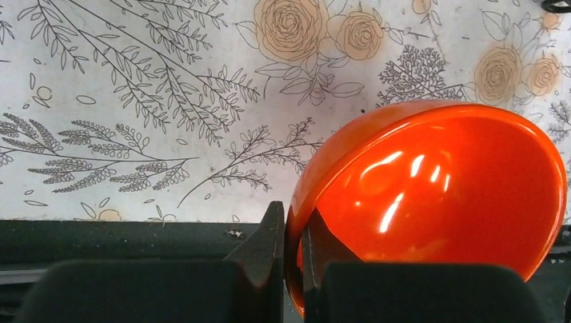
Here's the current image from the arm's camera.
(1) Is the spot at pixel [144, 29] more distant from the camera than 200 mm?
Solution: nope
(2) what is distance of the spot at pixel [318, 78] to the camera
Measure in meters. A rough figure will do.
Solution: 0.19 m
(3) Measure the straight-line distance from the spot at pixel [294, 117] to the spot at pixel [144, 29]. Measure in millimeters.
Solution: 86 mm
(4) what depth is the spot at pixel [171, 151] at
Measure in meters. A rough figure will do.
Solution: 0.18 m
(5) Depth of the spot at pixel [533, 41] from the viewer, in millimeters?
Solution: 222 mm
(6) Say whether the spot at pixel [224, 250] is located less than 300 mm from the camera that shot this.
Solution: yep
